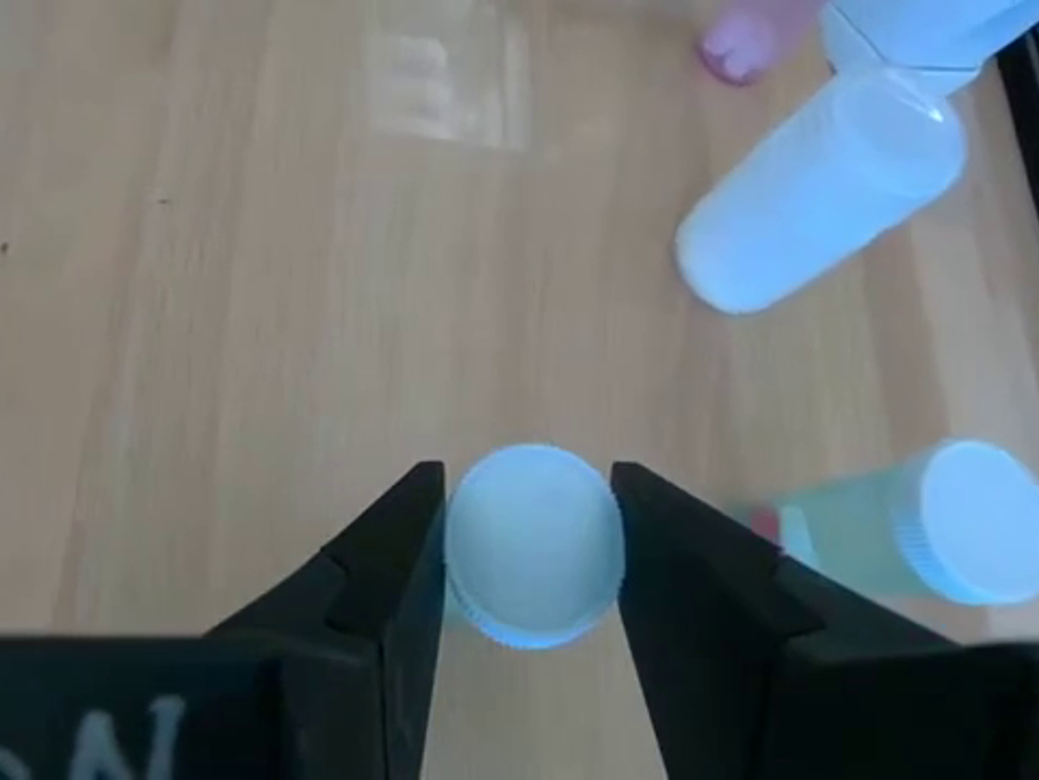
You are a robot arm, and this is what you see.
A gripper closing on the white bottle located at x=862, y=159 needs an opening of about 3 centimeters.
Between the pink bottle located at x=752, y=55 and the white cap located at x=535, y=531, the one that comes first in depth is the white cap.
